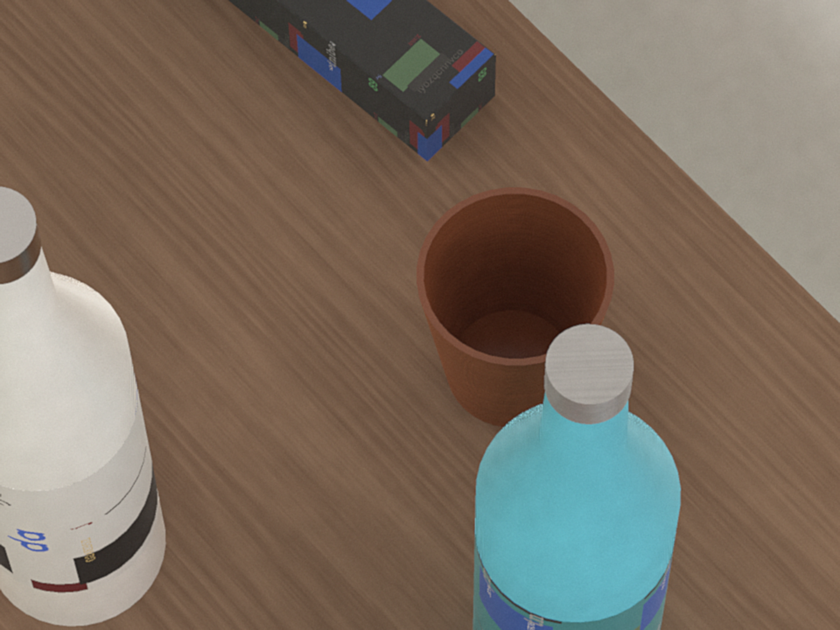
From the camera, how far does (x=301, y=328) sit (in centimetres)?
152.4

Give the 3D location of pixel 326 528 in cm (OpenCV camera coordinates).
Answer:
(-4.0, 9.1, 148.4)

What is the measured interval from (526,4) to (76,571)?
2.114ft

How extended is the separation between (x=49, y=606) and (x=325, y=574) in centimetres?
11.8

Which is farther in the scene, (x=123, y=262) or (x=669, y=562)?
(x=123, y=262)

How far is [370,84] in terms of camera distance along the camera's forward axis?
5.055 feet

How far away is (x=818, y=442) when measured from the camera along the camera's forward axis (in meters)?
1.50

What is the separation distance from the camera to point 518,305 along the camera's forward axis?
1.52m

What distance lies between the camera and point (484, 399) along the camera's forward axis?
147.1cm

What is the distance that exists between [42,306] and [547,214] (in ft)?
0.93

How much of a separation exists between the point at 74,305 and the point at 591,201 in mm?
340

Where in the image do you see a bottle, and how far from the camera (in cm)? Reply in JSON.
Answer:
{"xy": [576, 502], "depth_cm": 124.5}

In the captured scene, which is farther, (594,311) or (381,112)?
(381,112)

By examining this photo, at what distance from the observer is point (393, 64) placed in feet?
5.04

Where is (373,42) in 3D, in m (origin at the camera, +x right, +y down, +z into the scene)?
(-0.021, -0.121, 1.540)

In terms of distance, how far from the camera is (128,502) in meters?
1.38

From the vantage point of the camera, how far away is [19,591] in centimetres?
144.4

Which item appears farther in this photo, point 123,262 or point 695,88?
point 695,88
